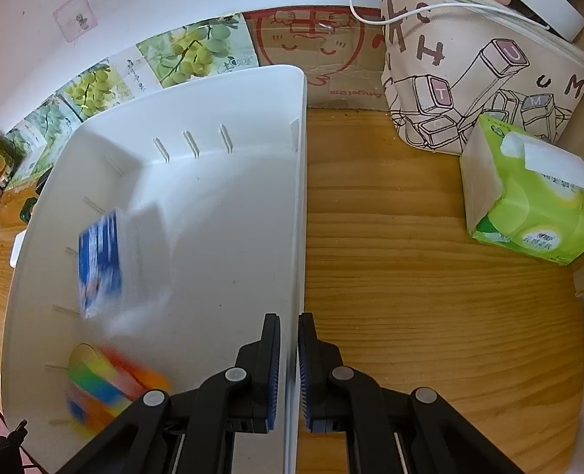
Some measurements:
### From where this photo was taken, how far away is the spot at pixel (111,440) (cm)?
The estimated depth of the spot at pixel (111,440) from the camera is 4.1 cm.

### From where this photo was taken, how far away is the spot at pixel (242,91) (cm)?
The estimated depth of the spot at pixel (242,91) from the camera is 19.4 cm.

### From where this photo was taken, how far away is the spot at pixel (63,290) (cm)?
The estimated depth of the spot at pixel (63,290) from the camera is 18.5 cm.

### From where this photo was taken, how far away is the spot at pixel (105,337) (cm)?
The estimated depth of the spot at pixel (105,337) from the camera is 18.7 cm.

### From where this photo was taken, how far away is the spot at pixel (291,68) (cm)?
The estimated depth of the spot at pixel (291,68) from the camera is 17.2 cm.

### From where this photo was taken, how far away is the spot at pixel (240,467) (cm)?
The estimated depth of the spot at pixel (240,467) from the camera is 13.5 cm.

